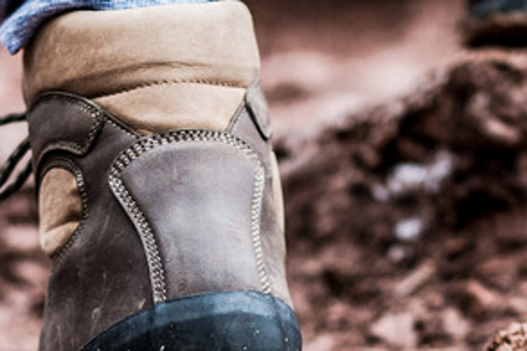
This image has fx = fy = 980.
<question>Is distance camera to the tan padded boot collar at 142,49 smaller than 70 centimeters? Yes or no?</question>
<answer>Yes</answer>
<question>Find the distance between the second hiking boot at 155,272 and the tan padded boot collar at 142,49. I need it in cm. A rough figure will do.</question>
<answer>9 centimeters</answer>
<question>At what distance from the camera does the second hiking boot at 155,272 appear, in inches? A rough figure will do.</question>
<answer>15 inches</answer>
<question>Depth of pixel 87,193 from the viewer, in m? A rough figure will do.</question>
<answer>0.42 meters</answer>
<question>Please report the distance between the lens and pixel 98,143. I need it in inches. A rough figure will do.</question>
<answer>16 inches</answer>
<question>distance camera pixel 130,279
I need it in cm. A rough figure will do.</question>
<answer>40 centimeters</answer>
